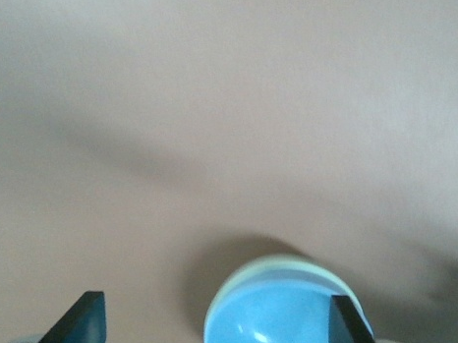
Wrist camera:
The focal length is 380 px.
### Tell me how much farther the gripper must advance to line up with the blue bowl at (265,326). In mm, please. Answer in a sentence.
Measured along the approach axis, the fingertips are short of the blue bowl at (265,326) by 174 mm.

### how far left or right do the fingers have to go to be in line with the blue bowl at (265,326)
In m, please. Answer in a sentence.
The lateral offset of the blue bowl at (265,326) from the gripper fingertips is 0.032 m right.

